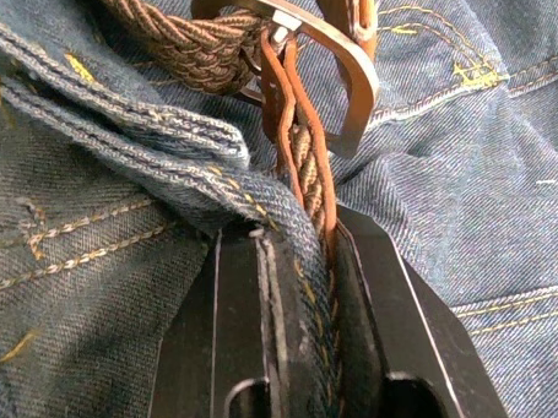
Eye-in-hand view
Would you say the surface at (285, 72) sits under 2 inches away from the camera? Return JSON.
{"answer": false}
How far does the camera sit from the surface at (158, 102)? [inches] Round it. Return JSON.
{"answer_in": 4}
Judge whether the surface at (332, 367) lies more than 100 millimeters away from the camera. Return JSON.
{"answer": false}
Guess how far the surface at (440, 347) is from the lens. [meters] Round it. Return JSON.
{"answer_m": 0.06}
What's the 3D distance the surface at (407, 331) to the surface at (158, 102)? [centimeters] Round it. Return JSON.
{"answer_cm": 6}
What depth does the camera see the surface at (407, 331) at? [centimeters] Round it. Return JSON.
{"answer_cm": 6}
